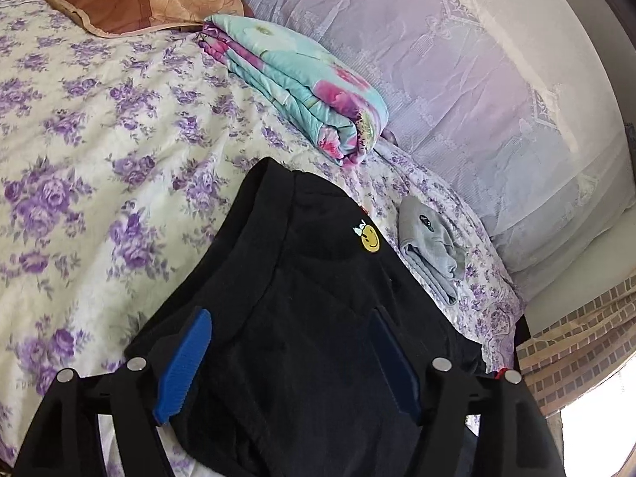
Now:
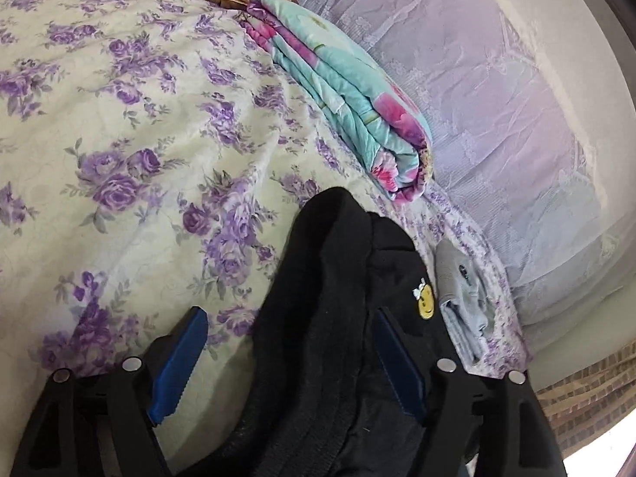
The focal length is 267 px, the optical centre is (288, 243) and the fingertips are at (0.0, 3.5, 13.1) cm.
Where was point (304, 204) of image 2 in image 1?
[247, 172]
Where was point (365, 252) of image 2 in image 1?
[287, 195]
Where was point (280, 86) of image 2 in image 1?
[231, 94]
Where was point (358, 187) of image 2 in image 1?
[301, 158]
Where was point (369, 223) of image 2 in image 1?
[292, 177]
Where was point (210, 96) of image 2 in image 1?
[180, 115]
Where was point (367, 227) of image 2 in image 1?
[291, 179]
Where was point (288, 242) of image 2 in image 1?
[238, 195]
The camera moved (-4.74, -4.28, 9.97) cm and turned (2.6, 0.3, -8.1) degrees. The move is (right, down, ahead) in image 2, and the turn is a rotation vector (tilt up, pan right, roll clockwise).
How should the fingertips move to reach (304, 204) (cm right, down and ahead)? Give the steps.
Same point in image 1: (247, 172)
Lens distortion: small
Corrected for the turn = (247, 172) rotated by (-2.6, -0.3, 8.1) degrees = (256, 180)
Disparity in x = 256 − 304 = -48 px
Pixels from centre = 256 − 288 = -32 px
Depth = (focal length × move right − pixels from centre × move ahead) / disparity = (267 × (-4.74) − (-32) × 9.97) / (-48) = (-1265.58 − (-319.04)) / (-48) = -946.54 / (-48) = 19.7 cm
Right of the camera = (x − centre x) × depth / focal length = (304 − 288) × 19.7 / 267 = 1.2 cm
Down from the camera = (y − centre y) × depth / focal length = (204 − 243) × 19.7 / 267 = -2.9 cm
From the fingertips = (right, down, depth) − fingertips = (1.2, -2.9, 19.7) − (0.0, 3.5, 13.1) = (1.2, -6.4, 6.6) cm
If I closed now, would that point be between the fingertips? no
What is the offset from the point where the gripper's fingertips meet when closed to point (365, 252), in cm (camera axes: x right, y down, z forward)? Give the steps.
Same point in image 1: (287, 195)
Lens distortion: small
Corrected for the turn = (287, 195) rotated by (-2.6, -0.3, 8.1) degrees = (291, 208)
Disparity in x = 291 − 365 = -74 px
Pixels from centre = 291 − 288 = 3 px
Depth = (focal length × move right − pixels from centre × move ahead) / disparity = (267 × (-4.74) − 3 × 9.97) / (-74) = (-1265.58 − 29.91) / (-74) = -1295.49 / (-74) = 17.5 cm
Right of the camera = (x − centre x) × depth / focal length = (365 − 288) × 17.5 / 267 = 5.0 cm
Down from the camera = (y − centre y) × depth / focal length = (252 − 243) × 17.5 / 267 = 0.6 cm
From the fingertips = (right, down, depth) − fingertips = (5.0, 0.6, 17.5) − (0.0, 3.5, 13.1) = (5.0, -2.9, 4.4) cm
If I closed now, would that point be between the fingertips? no
